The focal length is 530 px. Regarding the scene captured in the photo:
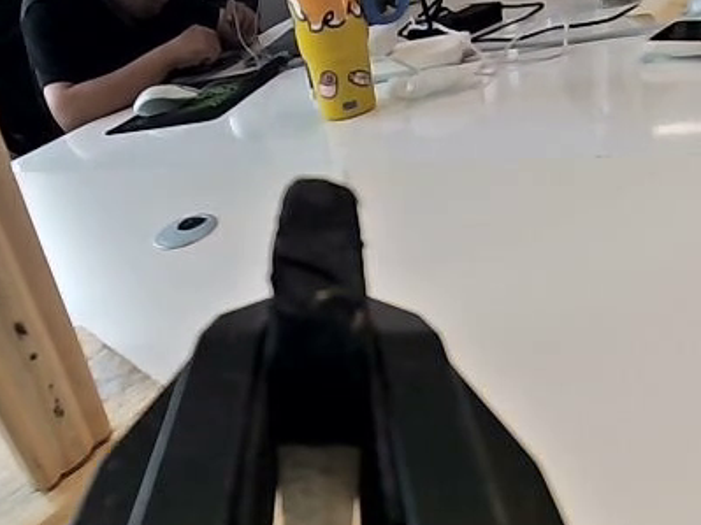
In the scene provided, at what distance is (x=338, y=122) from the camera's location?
2.065 ft

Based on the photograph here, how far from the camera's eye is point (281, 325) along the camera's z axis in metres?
0.072

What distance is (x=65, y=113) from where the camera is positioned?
1.009 m

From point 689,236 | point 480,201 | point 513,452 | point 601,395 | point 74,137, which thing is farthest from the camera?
point 74,137

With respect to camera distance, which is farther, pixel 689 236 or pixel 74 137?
pixel 74 137

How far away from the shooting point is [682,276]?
0.278 metres

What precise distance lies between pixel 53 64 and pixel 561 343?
1.128m

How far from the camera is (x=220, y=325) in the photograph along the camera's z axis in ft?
0.271

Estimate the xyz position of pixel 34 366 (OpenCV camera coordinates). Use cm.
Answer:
(-11.1, 3.6, 17.7)

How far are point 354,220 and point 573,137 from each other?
40.6 cm

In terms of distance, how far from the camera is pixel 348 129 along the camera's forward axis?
0.601 metres

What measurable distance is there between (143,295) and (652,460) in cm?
32.0

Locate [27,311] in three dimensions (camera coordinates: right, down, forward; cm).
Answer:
(-10.7, 1.6, 16.7)

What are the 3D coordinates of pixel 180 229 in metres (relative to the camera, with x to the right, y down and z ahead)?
(-0.152, -0.030, 0.464)

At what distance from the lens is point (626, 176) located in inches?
14.70

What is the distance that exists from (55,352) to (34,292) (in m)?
0.026

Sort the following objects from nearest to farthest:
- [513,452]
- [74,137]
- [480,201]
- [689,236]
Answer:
1. [513,452]
2. [689,236]
3. [480,201]
4. [74,137]

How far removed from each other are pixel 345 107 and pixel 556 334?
0.445m

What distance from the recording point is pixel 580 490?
0.191 meters

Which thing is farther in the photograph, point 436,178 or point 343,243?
point 436,178

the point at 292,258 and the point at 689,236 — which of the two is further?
the point at 689,236

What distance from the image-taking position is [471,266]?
324mm
